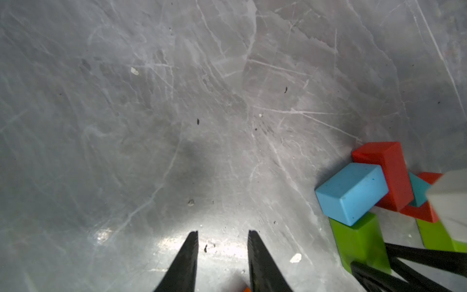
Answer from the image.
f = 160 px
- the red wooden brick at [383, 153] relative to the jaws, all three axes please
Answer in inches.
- To land the fingertips on the red wooden brick at [383, 153], translate the gripper 5.8 inches right, 0.5 inches up and 2.9 inches forward.
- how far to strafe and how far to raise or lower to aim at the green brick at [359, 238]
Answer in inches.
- In the wrist camera view, aligning the jaws with the green brick at [359, 238] takes a move of 4.6 inches right and 1.9 inches down.
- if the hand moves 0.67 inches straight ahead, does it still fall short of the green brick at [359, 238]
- Yes.
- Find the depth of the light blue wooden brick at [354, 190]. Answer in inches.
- From the lens, the light blue wooden brick at [354, 190] is about 5.7 inches away.
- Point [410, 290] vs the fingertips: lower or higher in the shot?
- Point [410, 290] is lower in the shot.
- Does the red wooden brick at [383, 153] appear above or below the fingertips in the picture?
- In the picture, the red wooden brick at [383, 153] is above the fingertips.
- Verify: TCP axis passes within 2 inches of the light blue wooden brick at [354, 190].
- No.
